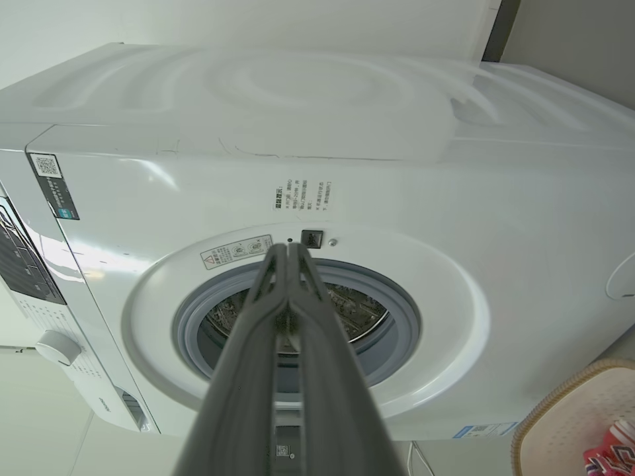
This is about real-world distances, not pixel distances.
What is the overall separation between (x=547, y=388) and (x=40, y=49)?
1236 millimetres

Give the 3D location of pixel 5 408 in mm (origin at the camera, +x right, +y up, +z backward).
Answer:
(-1147, -634, -1055)

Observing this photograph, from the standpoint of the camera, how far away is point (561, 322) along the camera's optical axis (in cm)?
43.8

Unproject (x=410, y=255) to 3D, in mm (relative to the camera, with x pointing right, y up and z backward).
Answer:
(99, -18, -363)

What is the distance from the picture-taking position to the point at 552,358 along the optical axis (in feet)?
1.63

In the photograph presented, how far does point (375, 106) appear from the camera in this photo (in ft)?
1.25

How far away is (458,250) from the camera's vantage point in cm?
33.7

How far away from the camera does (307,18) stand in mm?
713

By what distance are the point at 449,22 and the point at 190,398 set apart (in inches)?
37.06

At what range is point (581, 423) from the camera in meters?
0.47

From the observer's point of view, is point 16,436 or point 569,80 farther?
point 16,436

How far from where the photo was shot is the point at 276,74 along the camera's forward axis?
0.47 metres

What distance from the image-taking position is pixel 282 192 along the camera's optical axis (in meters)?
0.28

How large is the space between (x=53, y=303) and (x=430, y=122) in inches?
18.70

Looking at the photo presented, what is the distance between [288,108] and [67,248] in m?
0.27

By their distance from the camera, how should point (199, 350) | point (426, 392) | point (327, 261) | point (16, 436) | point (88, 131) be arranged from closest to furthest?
point (88, 131) → point (327, 261) → point (199, 350) → point (426, 392) → point (16, 436)

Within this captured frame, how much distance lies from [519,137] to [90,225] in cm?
42.3

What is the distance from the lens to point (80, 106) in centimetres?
29.9

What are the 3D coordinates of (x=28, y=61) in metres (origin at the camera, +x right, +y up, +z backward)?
(-0.688, 0.423, -0.683)

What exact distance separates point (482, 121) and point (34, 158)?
433 millimetres

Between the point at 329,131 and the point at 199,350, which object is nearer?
the point at 329,131

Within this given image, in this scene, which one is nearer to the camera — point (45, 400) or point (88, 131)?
point (88, 131)

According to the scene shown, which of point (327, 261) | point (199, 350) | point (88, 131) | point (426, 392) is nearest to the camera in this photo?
point (88, 131)
